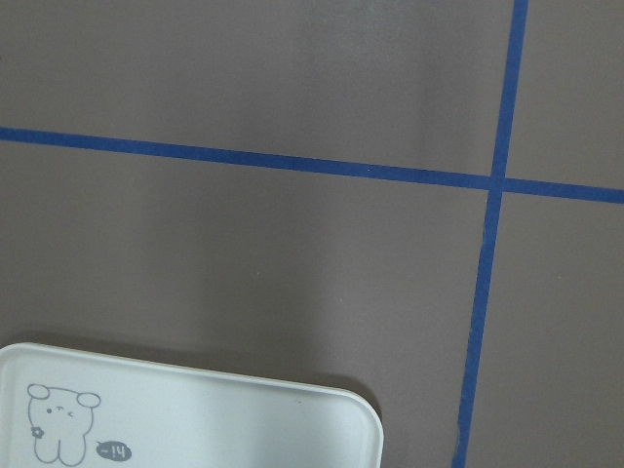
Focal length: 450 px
What's the distance to the spot at (174, 133) from the camera position?
1: 13.3 inches
2: 7.7 inches
3: 2.6 inches
4: 4.5 inches
-> 1
Estimate the distance between the camera and the spot at (272, 265).
1: 48.2 inches
2: 91.4 inches
3: 13.4 inches
4: 25.4 inches
-> 3
Measure the straight-line distance from the spot at (383, 292) to the spot at (107, 220).
1: 25.1 inches
2: 8.6 inches
3: 14.7 inches
4: 5.0 inches
-> 2
Looking at this photo, what's the depth of the spot at (116, 265)?
1: 20.0 inches
2: 9.3 inches
3: 13.7 inches
-> 3
Give the depth of the spot at (429, 25) relative to the camera.
1: 5.8 inches
2: 12.7 inches
3: 1.2 inches
4: 2.7 inches
-> 2
What is the distance between the camera and the spot at (383, 292)?
1: 22.3 inches
2: 13.2 inches
-> 2
